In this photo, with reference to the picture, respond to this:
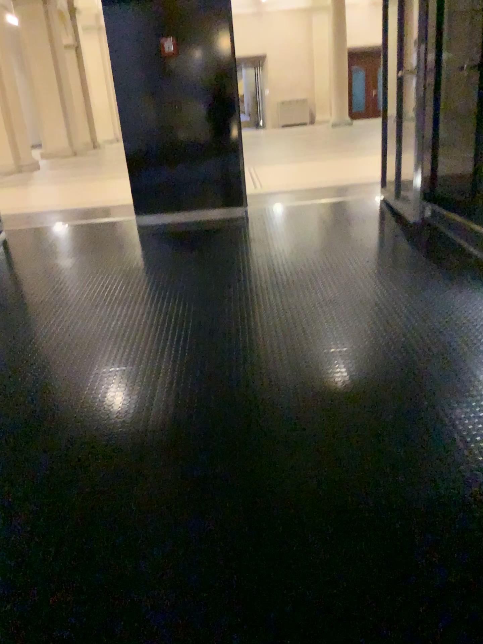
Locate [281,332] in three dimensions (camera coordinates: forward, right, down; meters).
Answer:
(2.79, 0.22, 0.09)

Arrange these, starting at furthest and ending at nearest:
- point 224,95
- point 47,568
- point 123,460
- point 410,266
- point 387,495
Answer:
point 224,95 → point 410,266 → point 123,460 → point 387,495 → point 47,568

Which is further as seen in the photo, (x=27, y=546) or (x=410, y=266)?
(x=410, y=266)

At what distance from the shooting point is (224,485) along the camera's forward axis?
179 centimetres

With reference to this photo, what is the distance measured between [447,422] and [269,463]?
2.28 feet

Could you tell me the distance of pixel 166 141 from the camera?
4.80 m

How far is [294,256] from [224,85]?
5.91 ft

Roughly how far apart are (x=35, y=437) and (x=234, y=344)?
1.02 meters

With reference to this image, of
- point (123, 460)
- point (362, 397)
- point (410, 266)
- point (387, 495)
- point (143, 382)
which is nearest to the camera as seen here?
point (387, 495)

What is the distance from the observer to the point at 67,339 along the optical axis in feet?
9.30

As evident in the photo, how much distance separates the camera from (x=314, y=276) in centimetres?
352

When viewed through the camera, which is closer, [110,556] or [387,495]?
[110,556]

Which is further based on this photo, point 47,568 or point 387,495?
point 387,495

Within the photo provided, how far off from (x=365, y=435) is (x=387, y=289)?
1395mm

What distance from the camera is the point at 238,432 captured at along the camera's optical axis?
2035 millimetres

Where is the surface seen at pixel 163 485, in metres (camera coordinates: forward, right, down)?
(1.80, -0.26, 0.57)

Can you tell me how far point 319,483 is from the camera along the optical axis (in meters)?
1.74

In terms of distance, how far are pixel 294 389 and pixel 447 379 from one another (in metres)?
0.65

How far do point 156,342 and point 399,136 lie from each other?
2483 millimetres

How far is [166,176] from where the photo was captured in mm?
4934

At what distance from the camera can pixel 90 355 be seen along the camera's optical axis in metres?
2.69

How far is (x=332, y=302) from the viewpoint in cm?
313

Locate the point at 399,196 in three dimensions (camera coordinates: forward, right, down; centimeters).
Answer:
(405, 121, -90)
